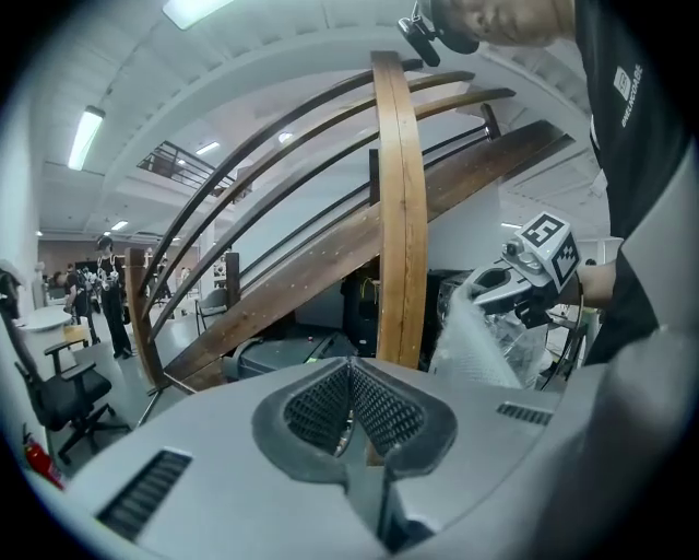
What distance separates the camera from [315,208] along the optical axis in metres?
2.103

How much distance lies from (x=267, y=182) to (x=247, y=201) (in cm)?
43.9

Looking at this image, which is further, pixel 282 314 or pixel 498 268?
pixel 282 314

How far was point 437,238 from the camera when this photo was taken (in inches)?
80.07

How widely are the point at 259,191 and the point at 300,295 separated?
2.275 m

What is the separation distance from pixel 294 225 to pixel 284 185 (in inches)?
63.25

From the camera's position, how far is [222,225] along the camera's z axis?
142.38 inches

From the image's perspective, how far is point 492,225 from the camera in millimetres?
1941

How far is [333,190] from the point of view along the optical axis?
2055 mm

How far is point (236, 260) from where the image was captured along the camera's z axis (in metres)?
2.245

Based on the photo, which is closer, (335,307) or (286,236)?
(335,307)

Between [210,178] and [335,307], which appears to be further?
[335,307]

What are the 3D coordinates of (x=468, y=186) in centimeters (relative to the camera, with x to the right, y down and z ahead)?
(60.1, -46.2, 66.3)

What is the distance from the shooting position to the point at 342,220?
208.6 cm

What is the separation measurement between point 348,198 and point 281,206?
37.60 inches

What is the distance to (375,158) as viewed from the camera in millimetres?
1856

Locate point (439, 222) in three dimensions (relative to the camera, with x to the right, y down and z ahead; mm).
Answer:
(1232, -755, 2014)
